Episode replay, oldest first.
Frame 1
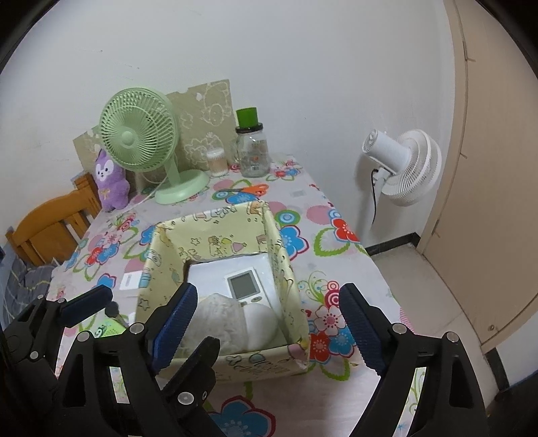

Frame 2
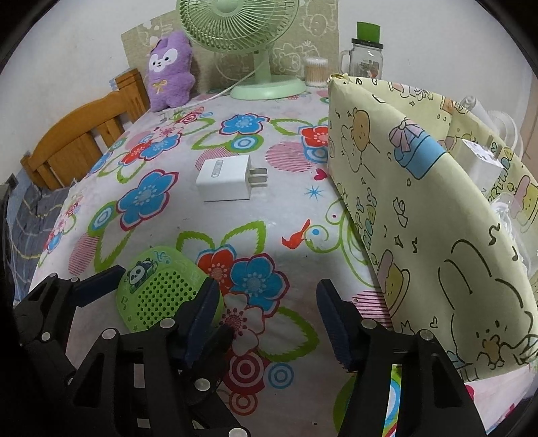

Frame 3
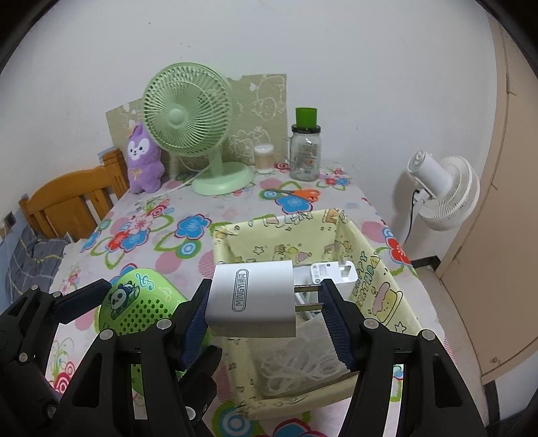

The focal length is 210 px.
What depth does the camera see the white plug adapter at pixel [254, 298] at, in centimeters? Its depth is about 10 cm.
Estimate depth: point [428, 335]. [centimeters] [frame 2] I'd estimate 5 cm.
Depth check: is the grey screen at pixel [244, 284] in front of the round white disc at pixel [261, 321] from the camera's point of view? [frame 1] No.
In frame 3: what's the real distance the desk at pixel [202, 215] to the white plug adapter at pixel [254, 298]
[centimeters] 36 cm or so.
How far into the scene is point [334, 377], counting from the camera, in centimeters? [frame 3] About 13 cm from the camera.
